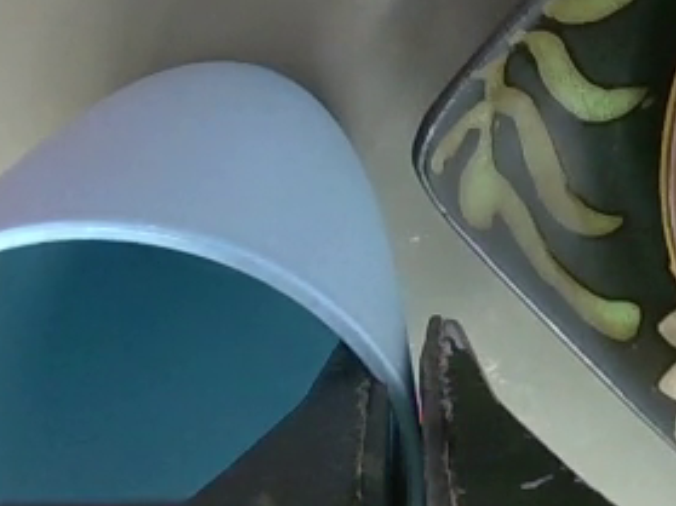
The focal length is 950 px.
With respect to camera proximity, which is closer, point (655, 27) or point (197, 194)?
point (197, 194)

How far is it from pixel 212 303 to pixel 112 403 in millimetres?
29

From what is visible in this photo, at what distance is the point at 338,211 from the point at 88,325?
6.3 centimetres

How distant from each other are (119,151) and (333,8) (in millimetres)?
88

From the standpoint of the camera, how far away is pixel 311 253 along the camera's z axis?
0.383 ft

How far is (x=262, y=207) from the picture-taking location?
12.0 centimetres

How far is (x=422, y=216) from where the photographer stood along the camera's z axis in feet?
0.729

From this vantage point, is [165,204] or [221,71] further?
[221,71]

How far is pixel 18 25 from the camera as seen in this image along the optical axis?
206 mm

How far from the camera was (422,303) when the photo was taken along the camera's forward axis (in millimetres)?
232

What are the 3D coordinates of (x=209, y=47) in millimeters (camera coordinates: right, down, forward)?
(-28, -45, 207)

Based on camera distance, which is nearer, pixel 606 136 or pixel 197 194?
pixel 197 194

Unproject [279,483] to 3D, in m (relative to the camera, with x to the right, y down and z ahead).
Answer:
(-0.005, 0.020, 0.086)

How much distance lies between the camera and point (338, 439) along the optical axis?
0.096 metres

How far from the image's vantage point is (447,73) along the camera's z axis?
208 mm

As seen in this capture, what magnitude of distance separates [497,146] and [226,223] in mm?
93

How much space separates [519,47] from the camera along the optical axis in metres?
0.181

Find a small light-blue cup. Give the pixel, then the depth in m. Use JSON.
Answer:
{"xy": [136, 328], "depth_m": 0.181}

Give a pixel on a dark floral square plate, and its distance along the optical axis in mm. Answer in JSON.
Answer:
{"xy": [585, 207], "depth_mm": 201}
